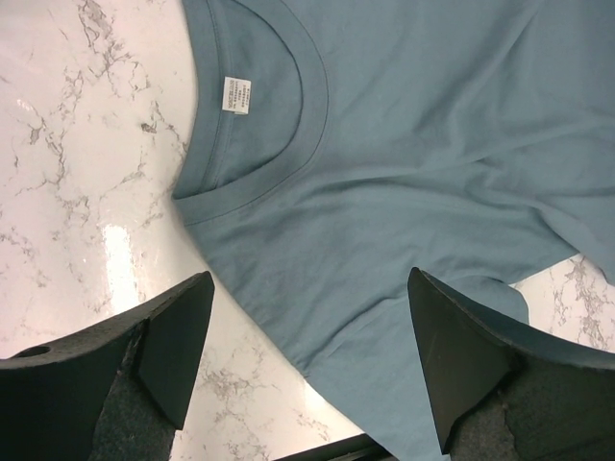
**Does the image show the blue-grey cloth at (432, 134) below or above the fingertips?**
above

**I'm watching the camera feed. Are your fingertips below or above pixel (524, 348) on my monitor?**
above

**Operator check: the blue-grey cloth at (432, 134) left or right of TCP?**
right

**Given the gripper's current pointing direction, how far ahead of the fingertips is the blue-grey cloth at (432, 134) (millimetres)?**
221

